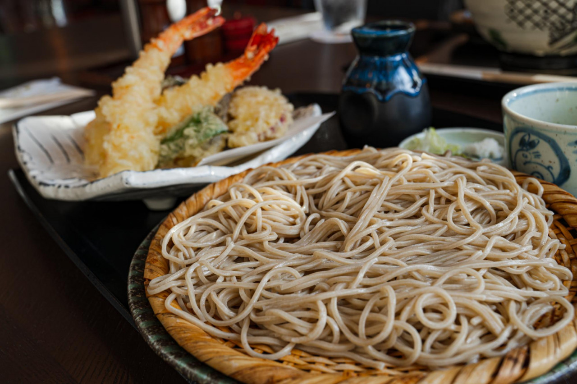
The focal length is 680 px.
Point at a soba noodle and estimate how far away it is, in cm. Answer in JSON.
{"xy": [370, 260], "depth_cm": 33.1}
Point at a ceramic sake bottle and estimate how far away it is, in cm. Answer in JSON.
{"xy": [383, 88], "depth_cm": 46.5}
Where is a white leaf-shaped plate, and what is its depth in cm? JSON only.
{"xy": [80, 183], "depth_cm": 43.4}
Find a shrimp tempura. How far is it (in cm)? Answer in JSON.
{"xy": [138, 102], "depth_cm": 47.3}
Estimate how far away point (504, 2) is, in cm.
56.0
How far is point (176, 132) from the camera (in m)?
0.475
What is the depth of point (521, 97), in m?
0.422
